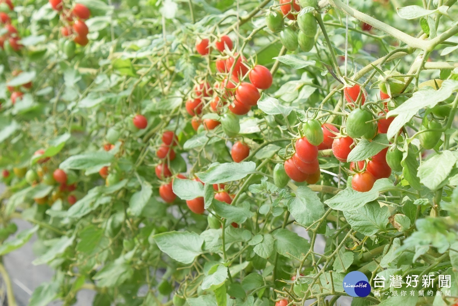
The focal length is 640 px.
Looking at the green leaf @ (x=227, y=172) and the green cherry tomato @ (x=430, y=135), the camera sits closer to the green cherry tomato.
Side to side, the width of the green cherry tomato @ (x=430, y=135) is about 1.0 in.
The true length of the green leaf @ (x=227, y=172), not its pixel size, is 3.2 in.
